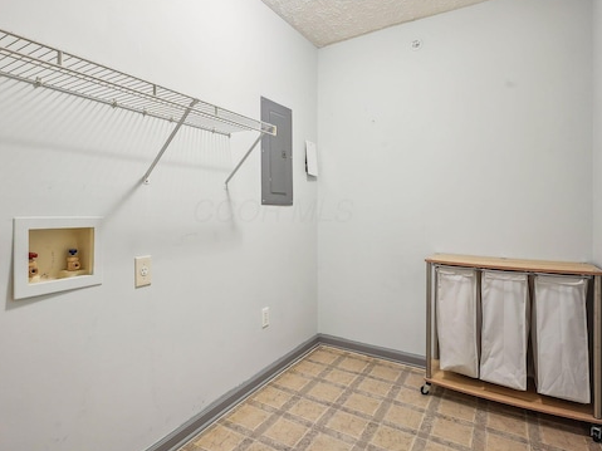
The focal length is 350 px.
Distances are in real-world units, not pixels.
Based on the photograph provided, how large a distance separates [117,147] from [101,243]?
379 millimetres

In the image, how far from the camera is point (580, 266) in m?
1.95

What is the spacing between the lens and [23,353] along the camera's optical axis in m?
1.05

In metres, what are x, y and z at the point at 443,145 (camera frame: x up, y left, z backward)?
(0.55, -0.95, -2.42)

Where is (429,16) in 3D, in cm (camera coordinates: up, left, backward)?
(144, -87, -242)

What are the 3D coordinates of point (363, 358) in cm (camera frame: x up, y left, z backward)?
(-99, -45, -269)

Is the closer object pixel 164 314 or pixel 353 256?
pixel 164 314

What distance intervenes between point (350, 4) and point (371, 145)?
3.12ft

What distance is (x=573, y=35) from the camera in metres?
2.07

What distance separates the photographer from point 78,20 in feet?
3.79

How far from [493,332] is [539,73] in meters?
1.53

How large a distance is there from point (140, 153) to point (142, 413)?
3.60 feet

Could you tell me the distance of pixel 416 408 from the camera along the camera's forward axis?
80.4 inches

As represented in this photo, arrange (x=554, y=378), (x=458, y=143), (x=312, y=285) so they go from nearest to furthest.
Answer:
(x=554, y=378) < (x=458, y=143) < (x=312, y=285)

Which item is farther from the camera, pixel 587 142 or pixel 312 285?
pixel 312 285

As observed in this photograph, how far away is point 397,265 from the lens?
2.60 m

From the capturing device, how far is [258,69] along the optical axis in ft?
7.05

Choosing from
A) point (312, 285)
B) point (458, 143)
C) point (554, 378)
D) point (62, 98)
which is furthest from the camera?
point (312, 285)

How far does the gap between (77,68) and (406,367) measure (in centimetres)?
258

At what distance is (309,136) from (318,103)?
0.32 m

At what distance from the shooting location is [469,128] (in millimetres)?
2339

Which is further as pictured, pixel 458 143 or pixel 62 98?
pixel 458 143

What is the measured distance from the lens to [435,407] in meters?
2.06
